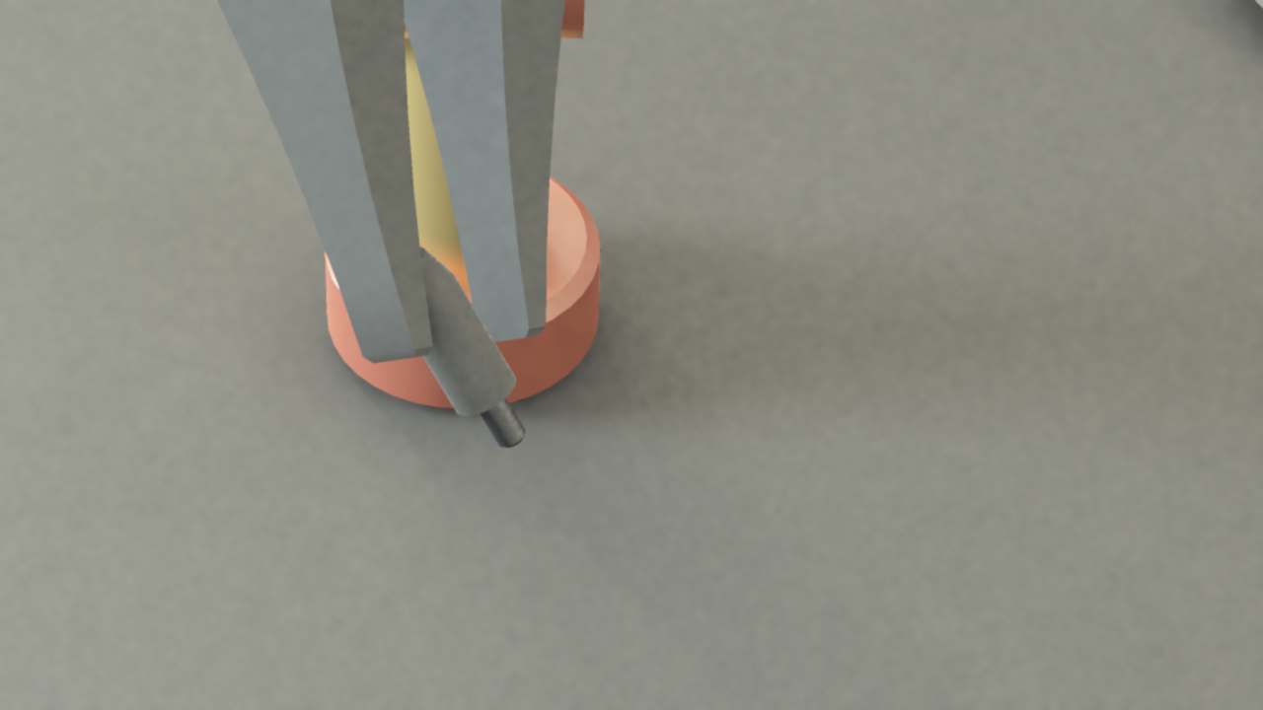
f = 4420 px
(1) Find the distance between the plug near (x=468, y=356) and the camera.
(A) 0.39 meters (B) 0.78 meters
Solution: (B) 0.78 meters
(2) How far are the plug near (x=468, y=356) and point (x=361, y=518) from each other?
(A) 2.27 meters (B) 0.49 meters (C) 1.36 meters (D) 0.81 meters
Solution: (B) 0.49 meters
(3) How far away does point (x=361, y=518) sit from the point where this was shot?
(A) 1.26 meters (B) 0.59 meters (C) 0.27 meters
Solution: (A) 1.26 meters
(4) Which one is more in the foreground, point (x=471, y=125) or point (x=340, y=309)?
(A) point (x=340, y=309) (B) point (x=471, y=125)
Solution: (B) point (x=471, y=125)
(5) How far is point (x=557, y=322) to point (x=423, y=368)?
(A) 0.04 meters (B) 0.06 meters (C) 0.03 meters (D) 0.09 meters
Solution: (A) 0.04 meters
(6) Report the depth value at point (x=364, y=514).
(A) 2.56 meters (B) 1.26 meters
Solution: (B) 1.26 meters
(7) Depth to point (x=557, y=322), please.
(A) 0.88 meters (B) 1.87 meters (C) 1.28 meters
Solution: (C) 1.28 meters
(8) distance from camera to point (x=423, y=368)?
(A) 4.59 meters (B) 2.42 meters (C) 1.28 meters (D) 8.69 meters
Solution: (C) 1.28 meters
